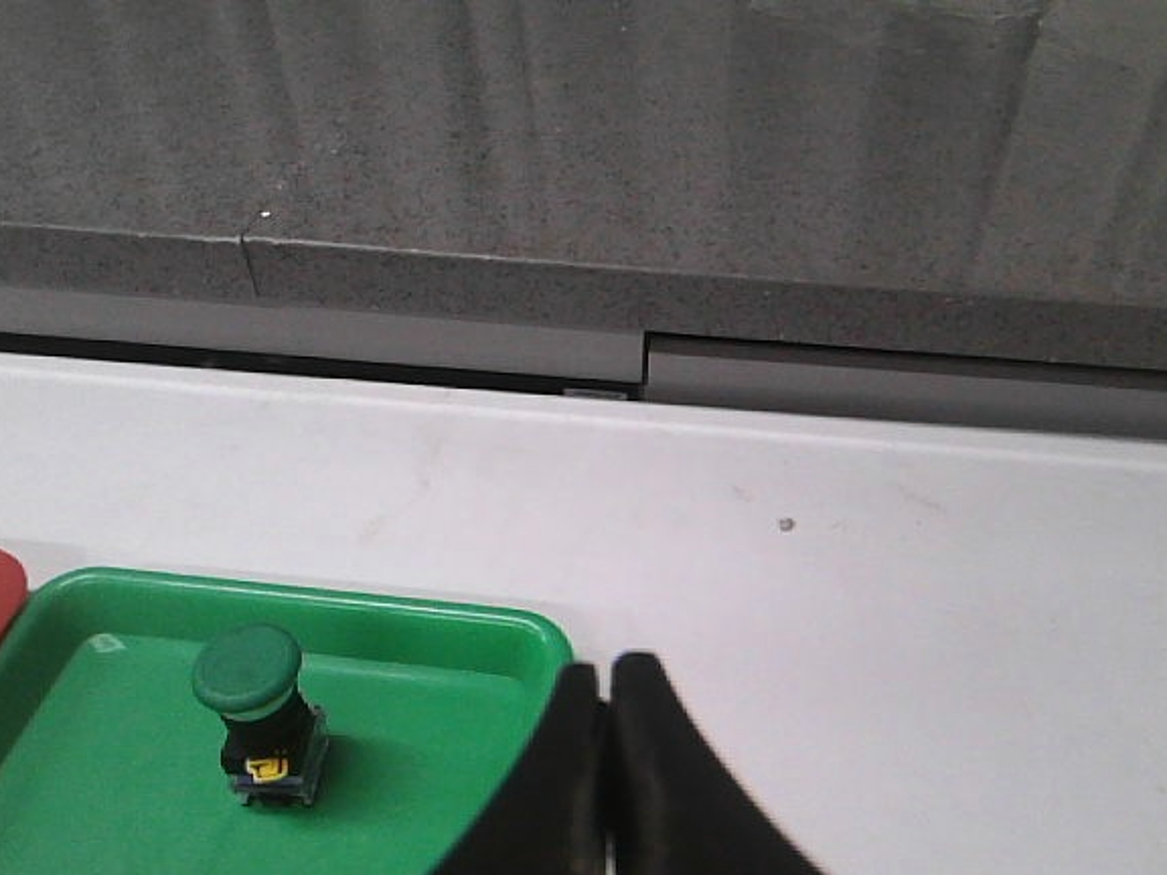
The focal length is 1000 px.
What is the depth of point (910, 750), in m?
0.43
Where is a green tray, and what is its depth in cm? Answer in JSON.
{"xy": [108, 849], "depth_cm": 39.2}
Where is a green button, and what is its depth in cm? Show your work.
Location: (248, 667)
Endpoints: (193, 671), (298, 671)
Span in pixels = 298 - 193 = 105 px
Real span ≈ 3.7 cm
Depth = focal length · real span / span in pixels = 1000 · 3.7 / 105 = 35.2 cm
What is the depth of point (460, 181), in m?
0.60
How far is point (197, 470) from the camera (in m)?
0.55
